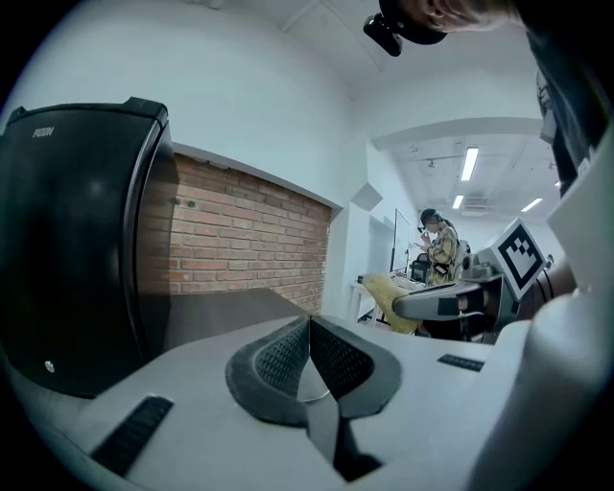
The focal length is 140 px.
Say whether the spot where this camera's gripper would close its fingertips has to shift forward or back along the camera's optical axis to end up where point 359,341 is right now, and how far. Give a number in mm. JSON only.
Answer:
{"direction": "back", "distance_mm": 49}

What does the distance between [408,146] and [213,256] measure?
3.418 meters

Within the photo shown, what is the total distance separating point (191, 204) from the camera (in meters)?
0.582

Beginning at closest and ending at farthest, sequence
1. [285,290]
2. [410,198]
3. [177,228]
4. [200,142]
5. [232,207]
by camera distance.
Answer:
[200,142] → [177,228] → [232,207] → [285,290] → [410,198]

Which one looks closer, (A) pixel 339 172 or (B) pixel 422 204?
(A) pixel 339 172

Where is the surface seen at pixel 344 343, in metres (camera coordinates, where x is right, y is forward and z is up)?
(0.019, 0.064, -0.051)

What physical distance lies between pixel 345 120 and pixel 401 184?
93.30 inches

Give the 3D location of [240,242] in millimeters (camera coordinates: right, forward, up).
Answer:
(-383, 775, 10)

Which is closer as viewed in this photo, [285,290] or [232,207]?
[232,207]

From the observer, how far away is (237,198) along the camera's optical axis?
745mm

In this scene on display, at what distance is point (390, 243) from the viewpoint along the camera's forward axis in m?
2.255

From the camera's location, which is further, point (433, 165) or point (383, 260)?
point (433, 165)

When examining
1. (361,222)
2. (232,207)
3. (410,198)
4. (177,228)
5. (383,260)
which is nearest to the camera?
(177,228)

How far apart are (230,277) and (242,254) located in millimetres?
146

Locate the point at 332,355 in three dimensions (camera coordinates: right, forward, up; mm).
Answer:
(14, 72, -66)

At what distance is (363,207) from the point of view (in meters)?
1.370

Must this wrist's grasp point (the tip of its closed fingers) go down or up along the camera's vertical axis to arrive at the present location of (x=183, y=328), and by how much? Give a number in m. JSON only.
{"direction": "down", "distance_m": 0.215}

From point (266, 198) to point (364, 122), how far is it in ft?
4.433

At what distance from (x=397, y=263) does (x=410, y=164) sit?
233.5cm

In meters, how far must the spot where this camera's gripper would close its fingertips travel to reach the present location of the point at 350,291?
1.268

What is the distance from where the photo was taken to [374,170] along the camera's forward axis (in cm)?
120.2

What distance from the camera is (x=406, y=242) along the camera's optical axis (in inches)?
96.16

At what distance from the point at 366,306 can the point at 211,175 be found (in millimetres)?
2472

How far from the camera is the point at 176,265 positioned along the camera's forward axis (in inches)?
21.45

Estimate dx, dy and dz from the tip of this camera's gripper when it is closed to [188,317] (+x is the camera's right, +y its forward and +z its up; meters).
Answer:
(-0.436, 0.287, -0.213)

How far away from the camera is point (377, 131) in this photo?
1093mm

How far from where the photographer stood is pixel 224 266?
0.713 m
